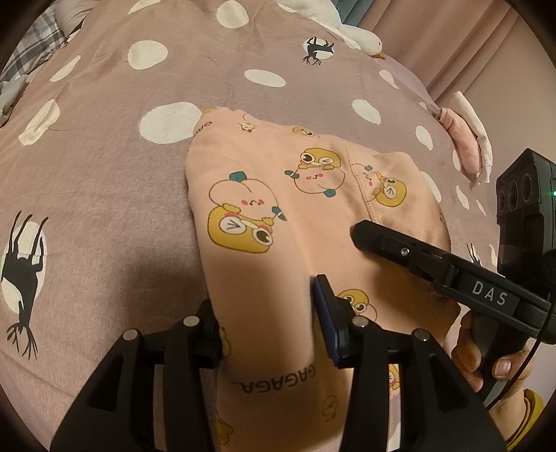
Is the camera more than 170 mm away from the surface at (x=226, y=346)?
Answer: No
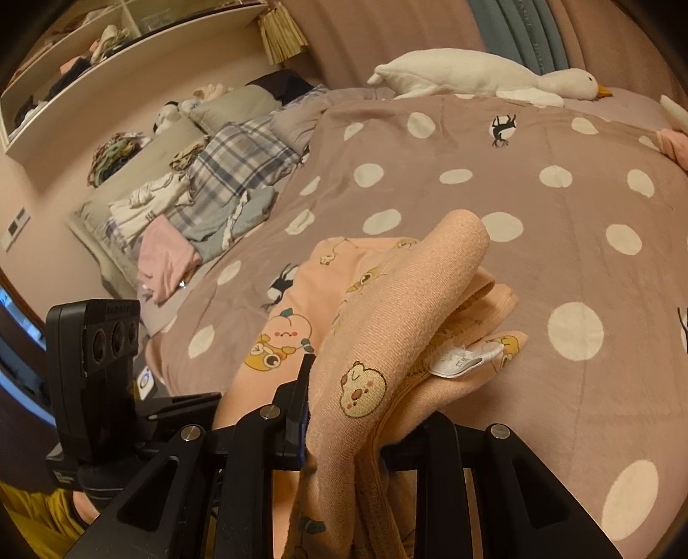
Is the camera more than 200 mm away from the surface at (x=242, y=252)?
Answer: Yes
